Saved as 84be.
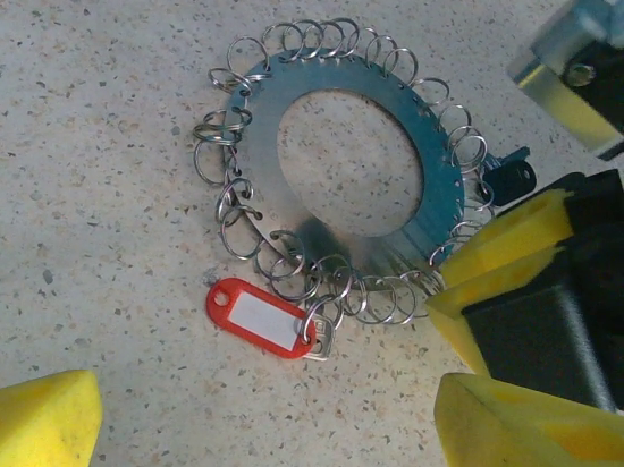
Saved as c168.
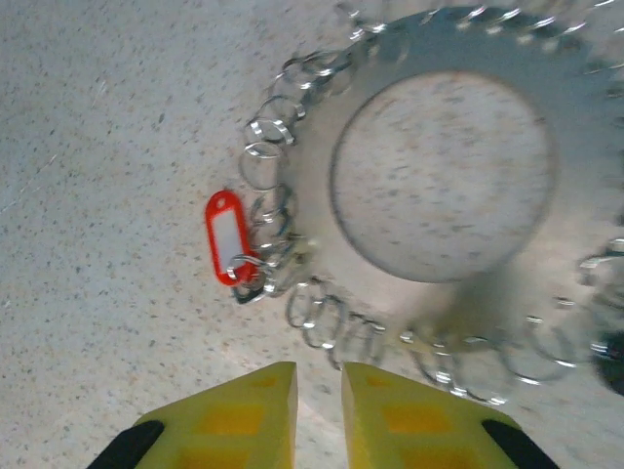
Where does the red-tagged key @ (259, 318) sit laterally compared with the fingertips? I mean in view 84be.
0.3 centimetres left
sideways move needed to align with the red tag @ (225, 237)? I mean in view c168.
4.5 centimetres left
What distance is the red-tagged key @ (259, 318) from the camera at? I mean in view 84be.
about 18.6 centimetres
